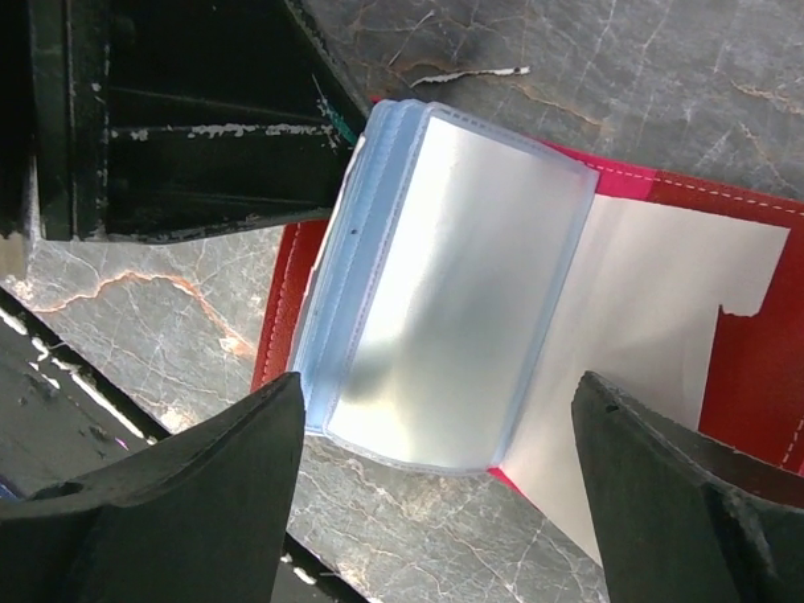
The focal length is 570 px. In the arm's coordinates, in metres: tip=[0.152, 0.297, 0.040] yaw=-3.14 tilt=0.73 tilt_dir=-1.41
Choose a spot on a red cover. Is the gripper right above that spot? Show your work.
Red cover: pixel (783, 351)
Spot straight below the gripper: (438, 381)
Gap right in the image ≈ 0.082 m
Gap up in the image ≈ 0.012 m
Image right, in the arm's axes = (cos(yaw), sin(yaw)) = (cos(-3.14), sin(-3.14)) = (-1.000, -0.002)
Image up, in the arm's axes = (-sin(yaw), cos(yaw)) = (0.002, -1.000)
Move = gap right × image right + gap up × image up = 0.082 × (-1.000, -0.002) + 0.012 × (0.002, -1.000) = (-0.082, -0.012) m
Goal = tip + move = (0.152, 0.297) + (-0.082, -0.012) = (0.070, 0.285) m
Distance to move = √((-0.082)² + (-0.012)²) = 0.083 m
Lined up (within 0.02 m)? 0.083 ≥ 0.02, so no
